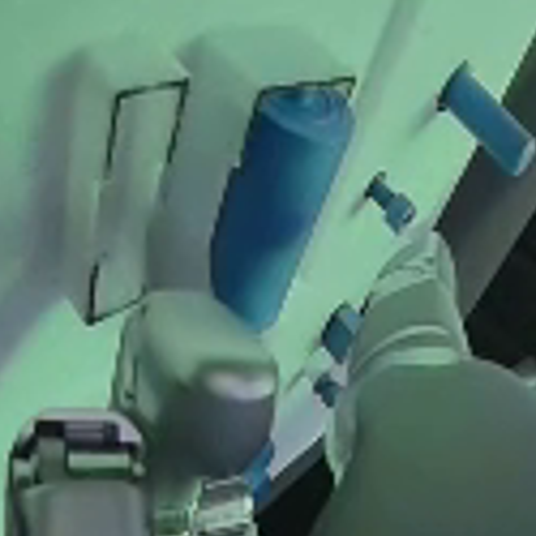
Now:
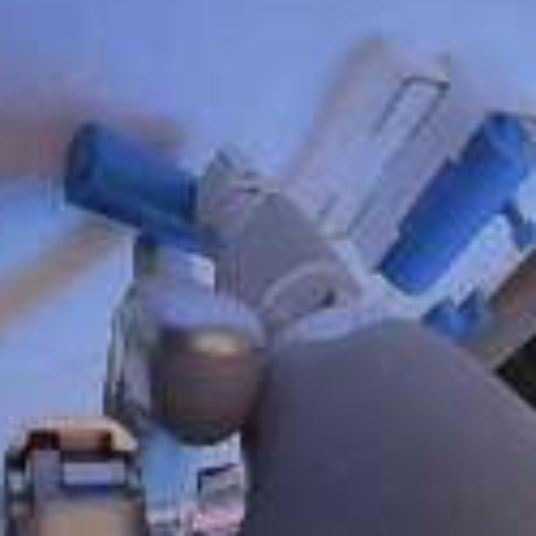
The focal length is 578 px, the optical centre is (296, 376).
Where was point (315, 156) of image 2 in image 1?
[67, 222]
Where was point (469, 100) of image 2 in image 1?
[233, 87]
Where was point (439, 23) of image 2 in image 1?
[168, 8]
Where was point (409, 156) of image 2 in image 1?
[181, 180]
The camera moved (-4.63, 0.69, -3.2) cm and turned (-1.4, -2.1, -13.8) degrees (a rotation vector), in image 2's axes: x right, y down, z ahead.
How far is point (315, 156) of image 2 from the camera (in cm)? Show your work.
Match in image 1: (67, 222)
Lens distortion: too large to triangulate
Depth by eye ≈ 16.3 cm
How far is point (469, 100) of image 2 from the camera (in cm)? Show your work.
Match in image 1: (233, 87)
Lens distortion: too large to triangulate
Depth by eye ≈ 15.3 cm
